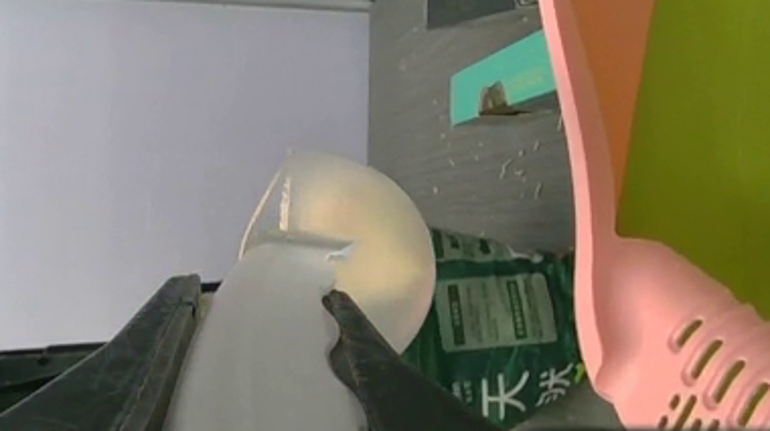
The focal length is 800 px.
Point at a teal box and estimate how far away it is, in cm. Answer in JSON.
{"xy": [505, 85], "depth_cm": 52.9}
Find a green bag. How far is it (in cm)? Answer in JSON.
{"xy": [497, 338], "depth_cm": 49.1}
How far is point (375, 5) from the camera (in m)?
1.06
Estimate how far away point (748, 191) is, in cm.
32.0
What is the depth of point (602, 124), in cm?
30.1
